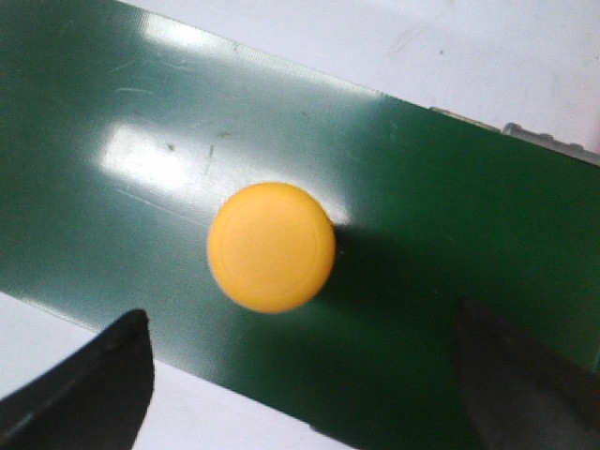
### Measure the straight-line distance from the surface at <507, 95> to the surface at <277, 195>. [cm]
21.0 centimeters

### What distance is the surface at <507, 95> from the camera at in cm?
27.5 centimeters

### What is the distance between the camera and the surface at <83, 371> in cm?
8.4 centimeters

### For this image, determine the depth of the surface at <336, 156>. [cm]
20.9 centimeters

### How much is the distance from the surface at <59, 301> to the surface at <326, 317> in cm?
12.3 centimeters

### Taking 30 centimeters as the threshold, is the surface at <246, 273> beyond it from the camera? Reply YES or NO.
NO

